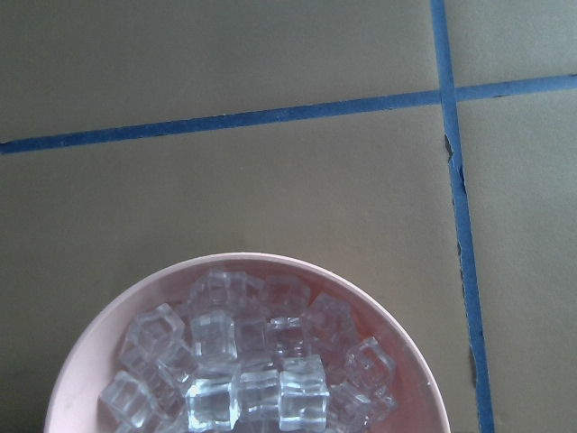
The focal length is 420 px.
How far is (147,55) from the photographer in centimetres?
31.9

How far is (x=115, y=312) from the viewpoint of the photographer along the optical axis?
8.56 inches

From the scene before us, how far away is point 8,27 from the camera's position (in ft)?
1.071

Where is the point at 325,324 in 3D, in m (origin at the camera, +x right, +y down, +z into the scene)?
(0.022, 0.065, 0.250)

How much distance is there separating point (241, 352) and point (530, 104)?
26.5cm

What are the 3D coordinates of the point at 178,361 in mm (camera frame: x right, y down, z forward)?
(-66, 86, 246)

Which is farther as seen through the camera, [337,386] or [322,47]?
[322,47]

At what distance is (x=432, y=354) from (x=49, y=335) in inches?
11.20

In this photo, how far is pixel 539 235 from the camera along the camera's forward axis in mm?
297

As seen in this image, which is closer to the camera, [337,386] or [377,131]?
[337,386]

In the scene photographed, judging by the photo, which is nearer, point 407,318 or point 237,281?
point 237,281

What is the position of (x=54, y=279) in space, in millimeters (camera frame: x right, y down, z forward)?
(-178, 49, 316)

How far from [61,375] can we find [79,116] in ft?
0.645

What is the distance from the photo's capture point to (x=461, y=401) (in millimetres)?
296

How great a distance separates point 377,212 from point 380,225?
0.033 ft

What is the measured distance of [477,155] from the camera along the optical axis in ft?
0.988

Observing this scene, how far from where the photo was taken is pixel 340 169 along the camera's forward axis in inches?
12.08

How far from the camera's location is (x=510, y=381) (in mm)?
294

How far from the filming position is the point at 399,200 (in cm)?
30.3

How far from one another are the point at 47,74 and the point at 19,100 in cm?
3.0

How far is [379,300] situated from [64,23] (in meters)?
0.321
